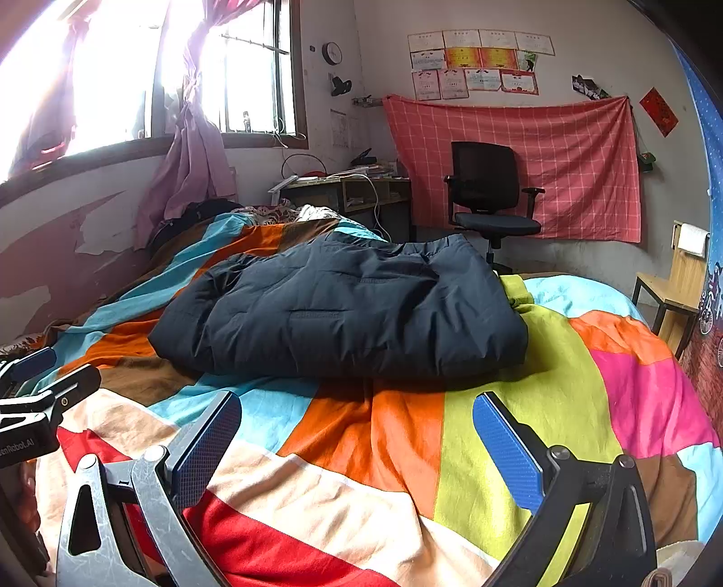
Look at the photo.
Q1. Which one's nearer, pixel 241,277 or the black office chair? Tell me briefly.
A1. Checking pixel 241,277 against the black office chair, the one with less depth is pixel 241,277.

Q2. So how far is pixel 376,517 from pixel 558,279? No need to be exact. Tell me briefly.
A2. Taking depth into account, pixel 376,517 and pixel 558,279 are 0.64m apart.

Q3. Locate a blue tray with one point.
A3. I don't see any blue tray in this image.

